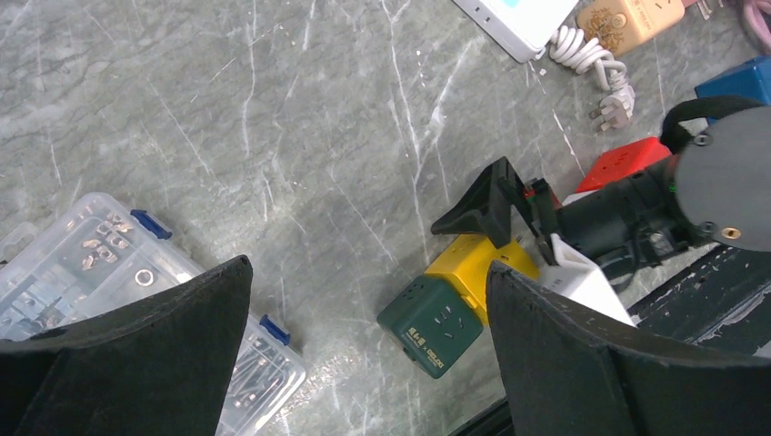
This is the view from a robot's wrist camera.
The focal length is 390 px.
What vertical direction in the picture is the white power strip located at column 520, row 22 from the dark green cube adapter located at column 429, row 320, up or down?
up

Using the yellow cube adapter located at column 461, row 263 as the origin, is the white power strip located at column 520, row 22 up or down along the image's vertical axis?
up

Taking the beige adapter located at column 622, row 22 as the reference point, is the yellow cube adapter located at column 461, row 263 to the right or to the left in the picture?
left

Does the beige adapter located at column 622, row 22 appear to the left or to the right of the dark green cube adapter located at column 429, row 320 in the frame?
right

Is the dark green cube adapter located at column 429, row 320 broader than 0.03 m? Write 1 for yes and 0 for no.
1

